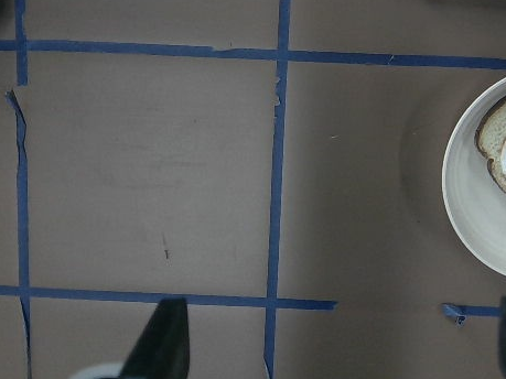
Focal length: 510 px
- the plate at column 488, row 224 left-right relation to gripper: right
- viewer distance to the plate at column 488, row 224: 18.9 inches
